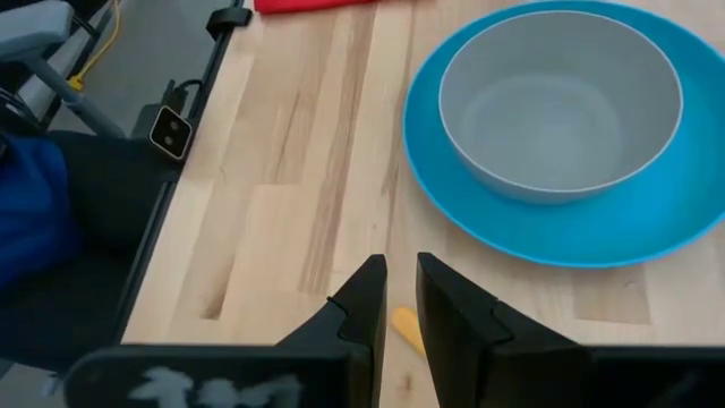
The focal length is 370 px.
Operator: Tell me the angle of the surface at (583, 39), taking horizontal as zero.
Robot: ~73 degrees.
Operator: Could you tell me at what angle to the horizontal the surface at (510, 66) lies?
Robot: ~64 degrees.
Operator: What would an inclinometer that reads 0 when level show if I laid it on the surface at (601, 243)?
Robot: ~29 degrees.
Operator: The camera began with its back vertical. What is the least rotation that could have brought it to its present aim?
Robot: ~63 degrees.
